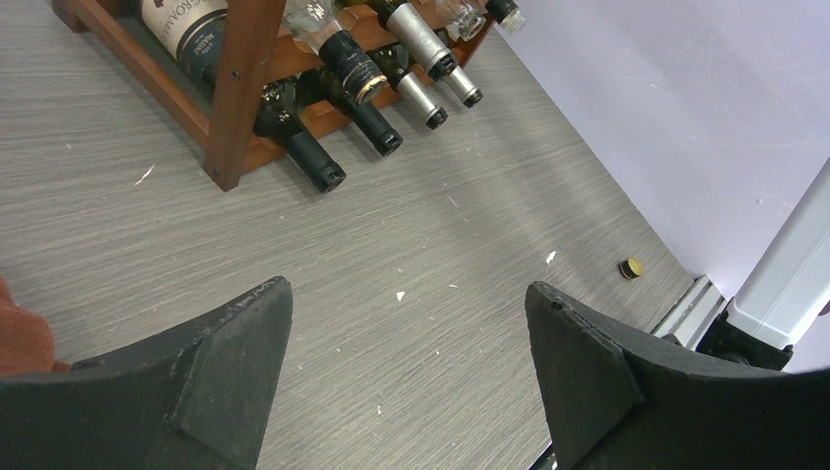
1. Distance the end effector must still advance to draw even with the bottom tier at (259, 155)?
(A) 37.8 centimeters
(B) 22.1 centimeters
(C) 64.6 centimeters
(B) 22.1 centimeters
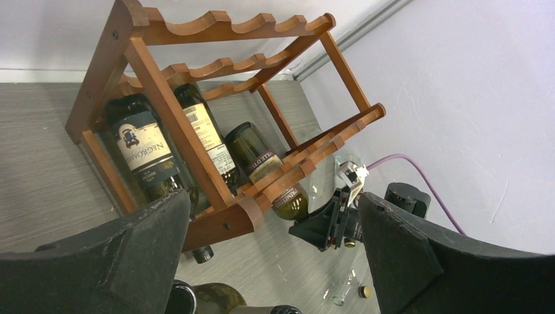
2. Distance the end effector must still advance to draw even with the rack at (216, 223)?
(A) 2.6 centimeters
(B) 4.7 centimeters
(B) 4.7 centimeters
